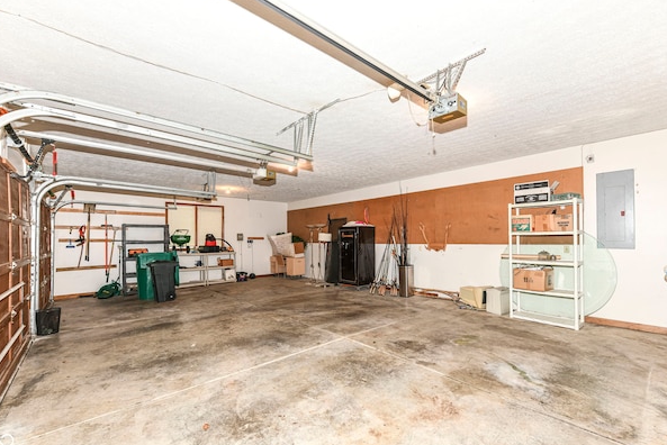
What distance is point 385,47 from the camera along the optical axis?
83.1 inches

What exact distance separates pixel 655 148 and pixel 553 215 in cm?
136

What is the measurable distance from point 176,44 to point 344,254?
19.9 feet

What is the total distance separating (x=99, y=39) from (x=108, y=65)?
359 millimetres

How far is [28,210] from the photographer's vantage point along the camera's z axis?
349 centimetres

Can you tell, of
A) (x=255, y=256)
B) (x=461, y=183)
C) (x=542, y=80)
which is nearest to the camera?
(x=542, y=80)

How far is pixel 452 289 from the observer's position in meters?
5.99

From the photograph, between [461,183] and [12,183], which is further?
[461,183]

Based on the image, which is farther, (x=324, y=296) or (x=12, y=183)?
(x=324, y=296)

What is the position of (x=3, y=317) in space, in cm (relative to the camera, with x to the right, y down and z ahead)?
(-284, 82, 244)

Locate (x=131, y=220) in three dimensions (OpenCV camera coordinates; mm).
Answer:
(-5187, -38, 7355)

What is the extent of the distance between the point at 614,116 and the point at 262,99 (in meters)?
3.94

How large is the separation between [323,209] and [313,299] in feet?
12.1

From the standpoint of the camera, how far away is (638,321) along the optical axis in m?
4.00

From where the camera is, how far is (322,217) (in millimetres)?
9176

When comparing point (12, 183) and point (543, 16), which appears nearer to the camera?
point (543, 16)

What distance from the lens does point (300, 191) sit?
8.21 metres

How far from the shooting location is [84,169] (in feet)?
18.0

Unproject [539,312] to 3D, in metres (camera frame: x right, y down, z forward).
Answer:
(3.32, 1.47, 4.78)

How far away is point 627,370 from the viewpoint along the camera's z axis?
2.75m

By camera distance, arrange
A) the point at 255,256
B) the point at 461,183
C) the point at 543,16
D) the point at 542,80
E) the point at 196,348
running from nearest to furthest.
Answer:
the point at 543,16, the point at 542,80, the point at 196,348, the point at 461,183, the point at 255,256

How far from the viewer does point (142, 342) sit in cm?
349

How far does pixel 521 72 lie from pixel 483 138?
1732 millimetres
